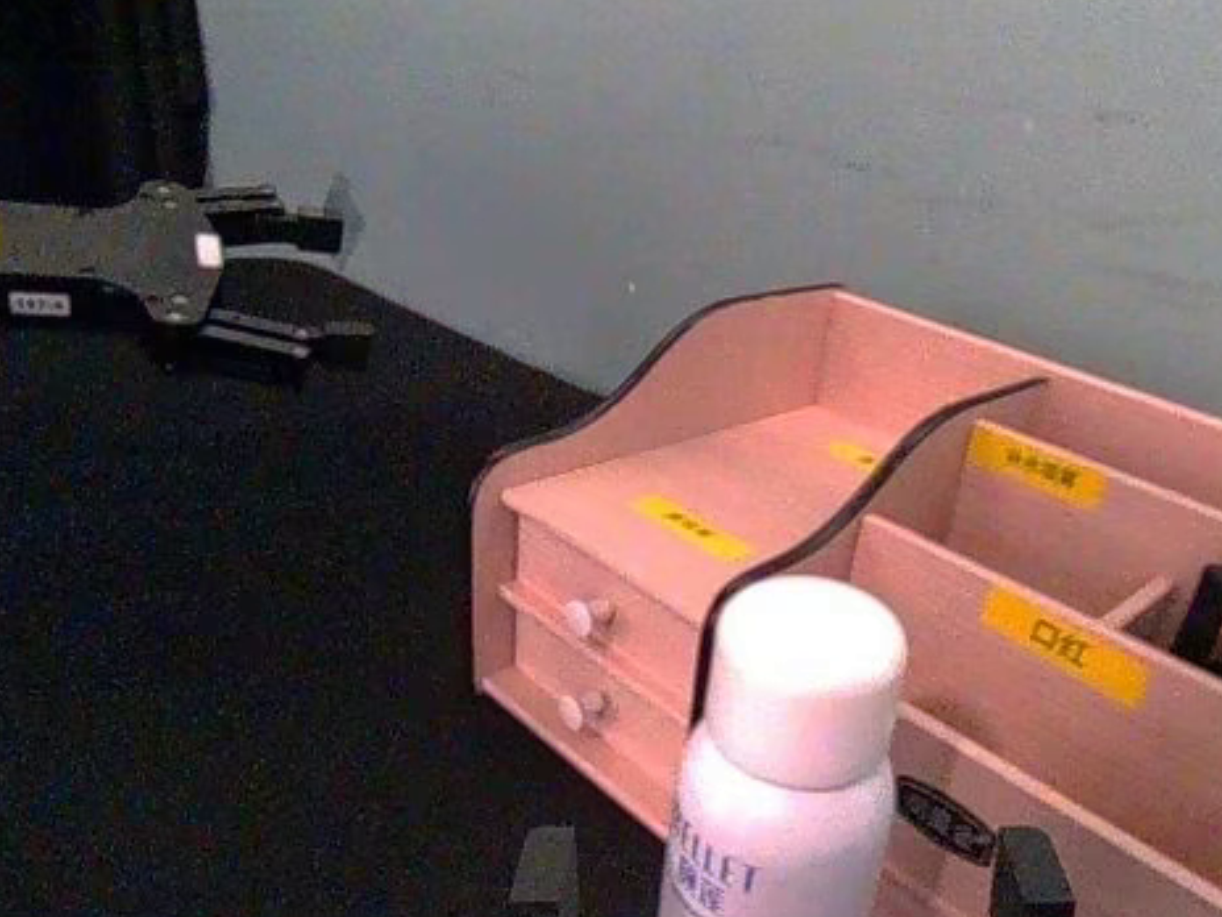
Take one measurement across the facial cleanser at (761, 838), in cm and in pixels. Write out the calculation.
Actual size: about 4.0 cm
Opposite edges: (672, 824), (883, 857)
Apparent size = sqrt((883 - 672)^2 + (857 - 824)^2) = 214 px
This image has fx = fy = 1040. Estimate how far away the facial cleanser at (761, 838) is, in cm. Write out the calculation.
Distance from the camera = focal length * actual size / apparent size = 1040 * 4.0 / 214 = 19.4 cm
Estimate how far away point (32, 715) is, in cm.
35.2
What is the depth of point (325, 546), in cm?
47.3
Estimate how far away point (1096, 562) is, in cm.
34.1
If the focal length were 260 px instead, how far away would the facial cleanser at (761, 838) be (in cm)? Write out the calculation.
Distance from the camera = focal length * actual size / apparent size = 260 * 4.0 / 214 = 4.9 cm
